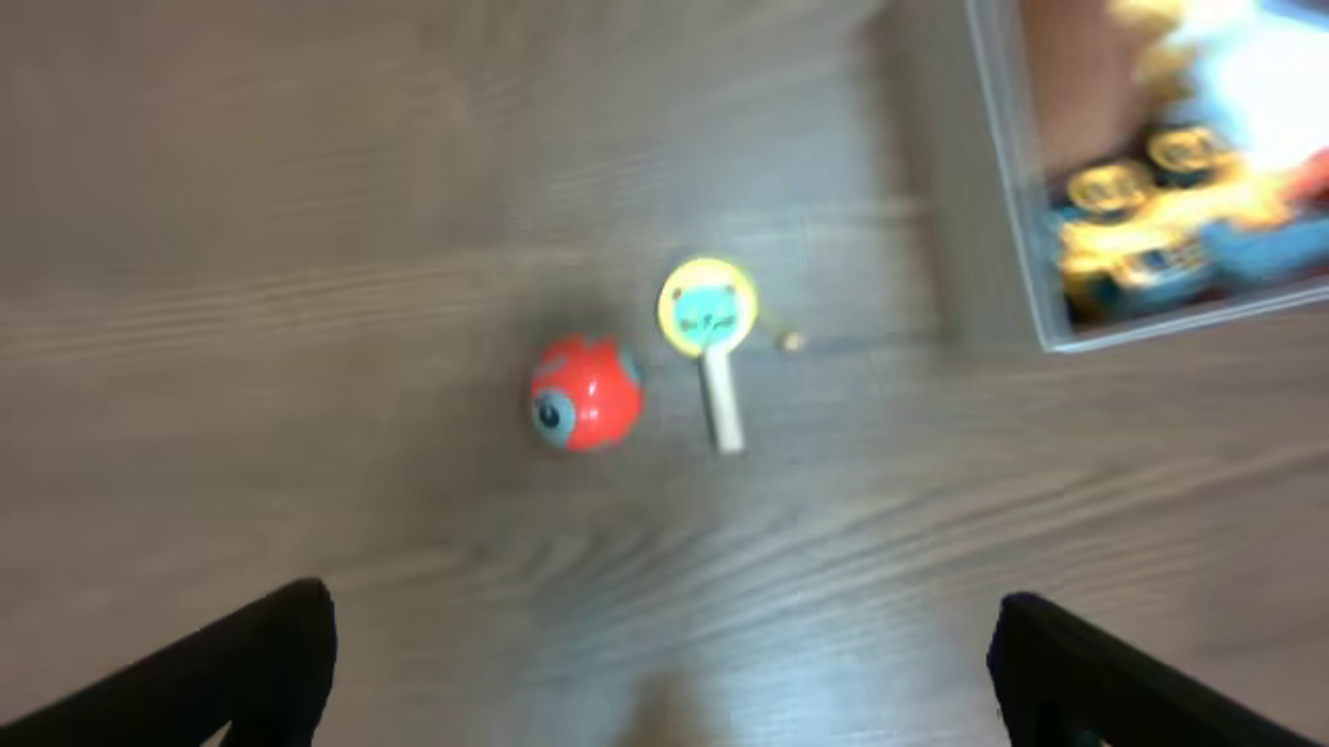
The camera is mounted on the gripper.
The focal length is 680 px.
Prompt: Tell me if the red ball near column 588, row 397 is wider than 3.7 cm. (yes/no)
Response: yes

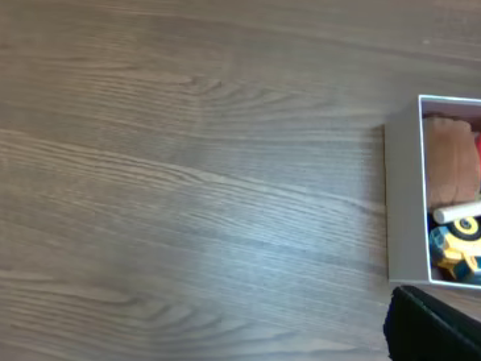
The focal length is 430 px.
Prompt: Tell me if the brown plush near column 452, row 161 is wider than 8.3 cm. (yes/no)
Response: no

